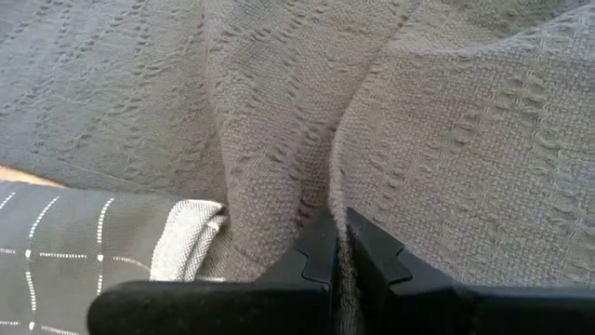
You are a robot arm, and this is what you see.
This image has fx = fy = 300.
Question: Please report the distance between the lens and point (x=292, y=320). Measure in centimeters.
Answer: Around 3.5 centimeters

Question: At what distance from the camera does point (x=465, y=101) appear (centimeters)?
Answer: Around 12.2 centimeters

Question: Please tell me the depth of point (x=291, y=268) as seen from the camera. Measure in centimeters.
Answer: Around 6.3 centimeters

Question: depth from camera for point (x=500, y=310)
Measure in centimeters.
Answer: Around 3.4 centimeters

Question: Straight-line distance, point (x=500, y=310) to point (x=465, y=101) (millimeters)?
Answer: Around 108 millimeters

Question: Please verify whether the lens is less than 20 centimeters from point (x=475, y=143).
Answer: Yes

